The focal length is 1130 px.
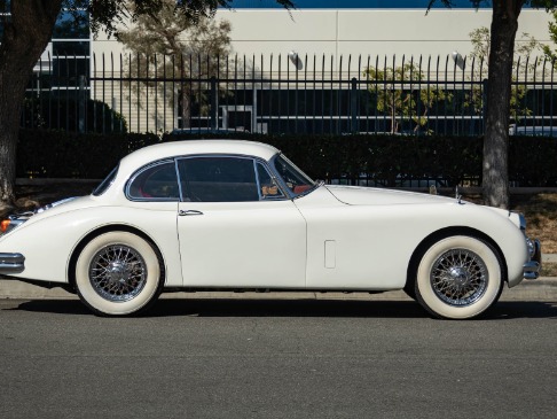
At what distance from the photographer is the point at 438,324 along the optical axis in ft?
31.2

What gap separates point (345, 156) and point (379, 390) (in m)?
11.6

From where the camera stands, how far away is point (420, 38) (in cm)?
4338

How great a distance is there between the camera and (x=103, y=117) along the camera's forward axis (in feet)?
61.9

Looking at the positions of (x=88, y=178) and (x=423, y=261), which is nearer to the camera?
(x=423, y=261)

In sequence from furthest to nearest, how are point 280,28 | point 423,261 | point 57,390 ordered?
1. point 280,28
2. point 423,261
3. point 57,390

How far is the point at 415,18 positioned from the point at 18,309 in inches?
1380

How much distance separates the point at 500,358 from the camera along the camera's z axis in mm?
7956

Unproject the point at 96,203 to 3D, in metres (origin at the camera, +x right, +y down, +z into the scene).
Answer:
(-1.57, -0.05, 9.71)

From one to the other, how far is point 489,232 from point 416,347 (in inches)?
62.2

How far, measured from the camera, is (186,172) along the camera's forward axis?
385 inches

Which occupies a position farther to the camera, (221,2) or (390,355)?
(221,2)

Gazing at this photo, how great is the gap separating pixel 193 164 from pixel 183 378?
2957 millimetres

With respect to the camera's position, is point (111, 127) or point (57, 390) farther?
point (111, 127)

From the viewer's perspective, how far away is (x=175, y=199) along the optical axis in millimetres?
9668

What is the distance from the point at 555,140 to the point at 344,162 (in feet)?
11.5

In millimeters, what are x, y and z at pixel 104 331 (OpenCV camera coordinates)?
(-1392, 974, 9035)

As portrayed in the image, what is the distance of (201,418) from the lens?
617cm

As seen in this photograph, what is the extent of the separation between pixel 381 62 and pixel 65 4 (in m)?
26.1

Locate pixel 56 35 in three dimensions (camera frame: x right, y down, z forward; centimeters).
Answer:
(-847, -665, 4293)

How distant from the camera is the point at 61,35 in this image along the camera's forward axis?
43.5 metres

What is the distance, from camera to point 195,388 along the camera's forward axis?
693cm

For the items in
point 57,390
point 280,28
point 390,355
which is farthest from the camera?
point 280,28
